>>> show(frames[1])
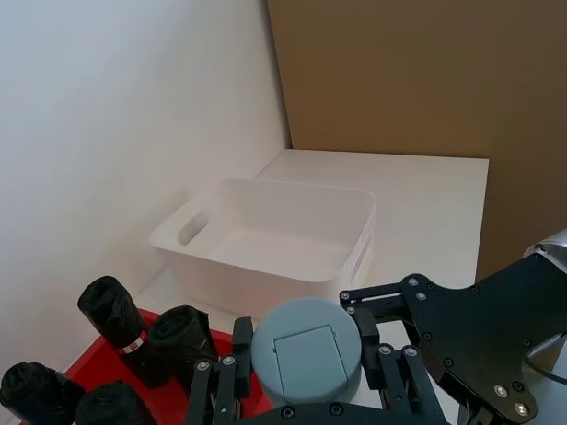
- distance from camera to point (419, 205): 0.67 m
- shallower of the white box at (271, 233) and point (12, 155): point (12, 155)
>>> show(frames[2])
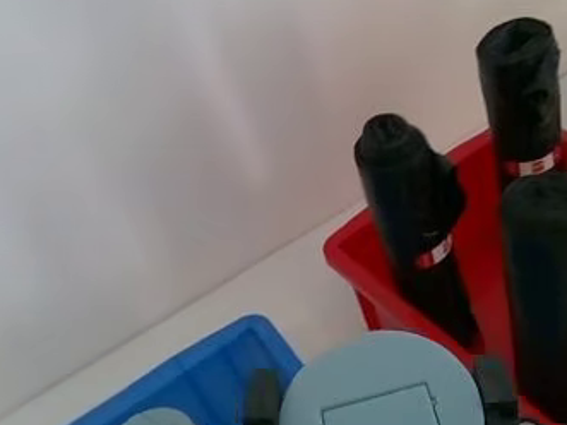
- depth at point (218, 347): 0.38 m
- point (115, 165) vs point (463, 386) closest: point (463, 386)
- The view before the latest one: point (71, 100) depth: 0.48 m
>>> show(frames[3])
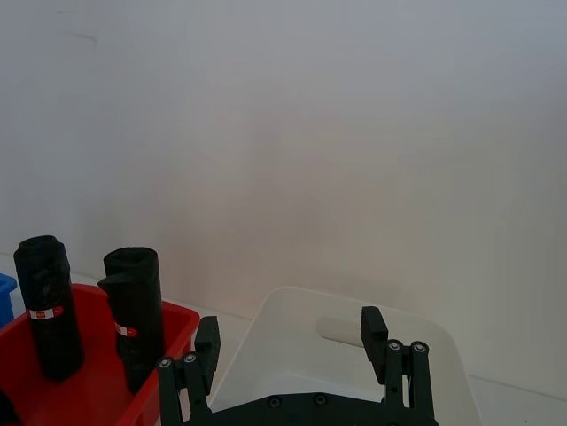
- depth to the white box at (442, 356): 0.34 m
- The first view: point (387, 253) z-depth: 0.58 m
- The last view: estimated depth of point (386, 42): 0.34 m
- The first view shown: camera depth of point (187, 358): 0.32 m
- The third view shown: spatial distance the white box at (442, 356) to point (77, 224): 0.52 m
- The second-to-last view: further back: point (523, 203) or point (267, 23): point (267, 23)
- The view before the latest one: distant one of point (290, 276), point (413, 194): point (290, 276)
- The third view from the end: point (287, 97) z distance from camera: 0.89 m
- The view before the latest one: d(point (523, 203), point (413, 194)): 0.08 m
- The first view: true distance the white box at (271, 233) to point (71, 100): 0.37 m
